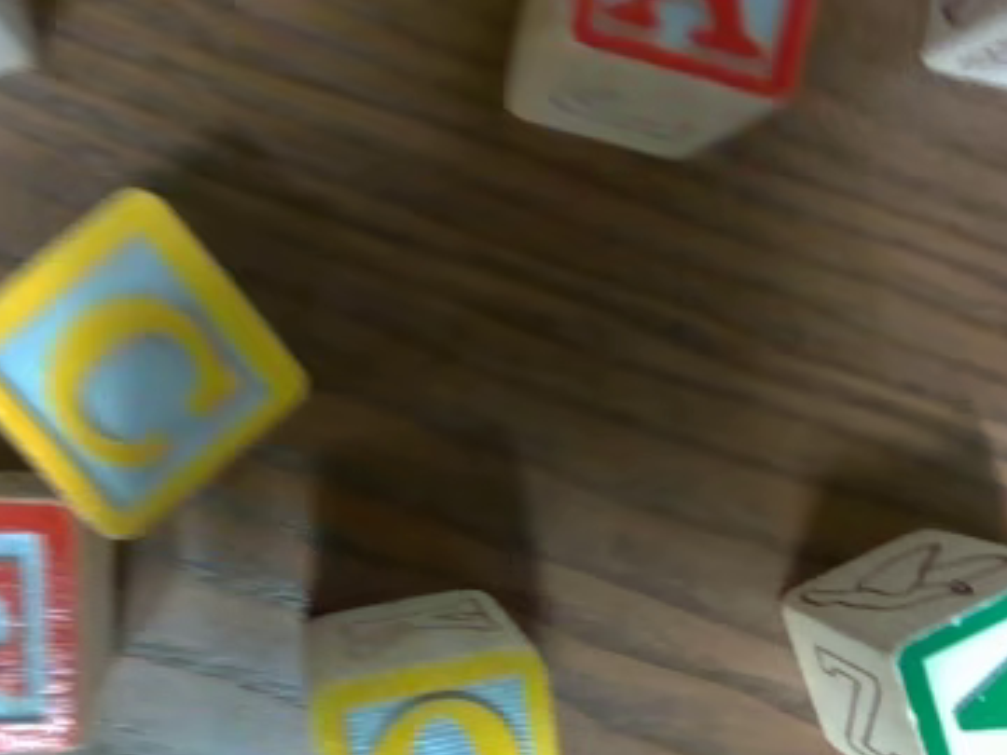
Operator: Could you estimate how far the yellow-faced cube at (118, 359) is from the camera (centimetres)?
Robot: 10.1 centimetres.
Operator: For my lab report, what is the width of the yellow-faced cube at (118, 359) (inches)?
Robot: 1.2 inches.
